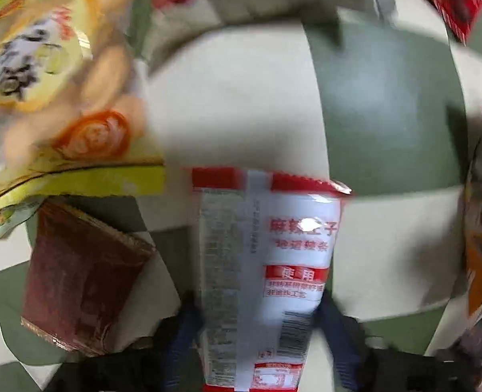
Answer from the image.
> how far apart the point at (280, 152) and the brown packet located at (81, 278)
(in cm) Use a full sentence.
As the crow flies, the point at (280, 152) to the brown packet located at (81, 278) is 10.7 centimeters.
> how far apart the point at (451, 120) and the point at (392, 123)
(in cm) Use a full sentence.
As the crow flies, the point at (451, 120) to the point at (392, 123) is 4.6 centimeters.
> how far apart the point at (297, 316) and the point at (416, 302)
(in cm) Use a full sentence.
As the crow flies, the point at (297, 316) to the point at (416, 302) is 7.9 centimeters.
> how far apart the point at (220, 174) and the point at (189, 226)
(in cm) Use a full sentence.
As the crow flies, the point at (220, 174) to the point at (189, 226) is 2.9 centimeters.
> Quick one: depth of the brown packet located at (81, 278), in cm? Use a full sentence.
The distance from the camera to the brown packet located at (81, 278) is 9.4 centimeters.
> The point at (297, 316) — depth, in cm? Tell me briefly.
The depth of the point at (297, 316) is 9.9 centimeters.
